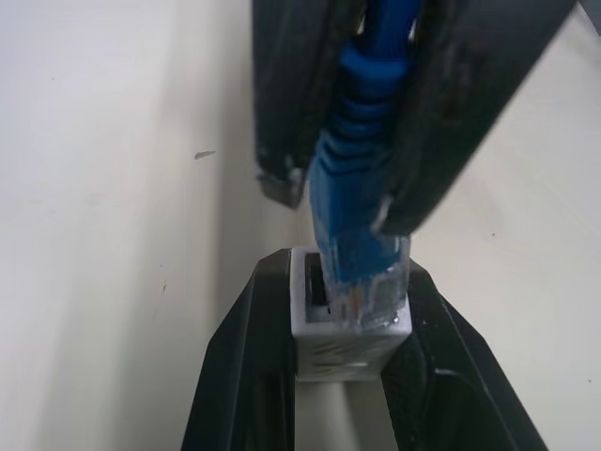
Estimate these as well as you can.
**Distance from camera to the boxy white coupler at pixel (349, 328): does it exceed 200 millimeters? Format: JSON**
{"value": false}

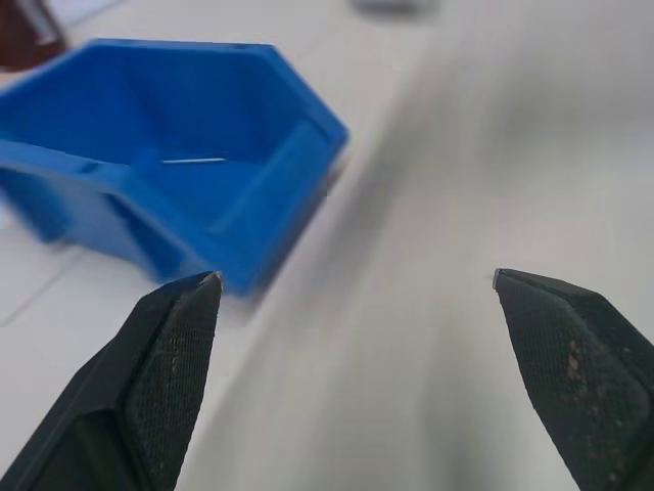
**Distance from camera to the point at (596, 339): does it exceed 100 millimeters? Format: JSON**
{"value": false}

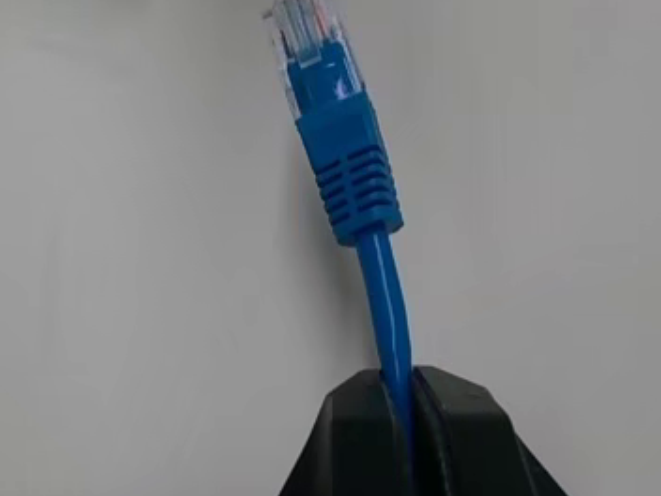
**Distance from camera to the point at (340, 171): does it exceed 230 millimeters? Format: JSON**
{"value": false}

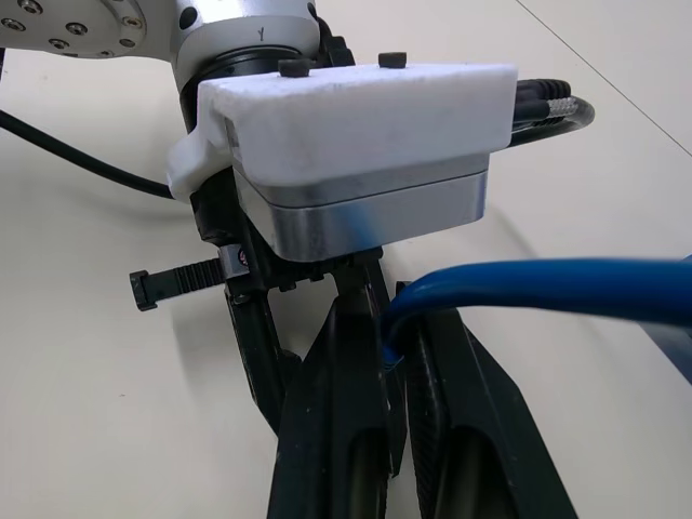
**Distance from camera to the point at (43, 40): does it exceed 60 millimeters? Format: JSON**
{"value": true}

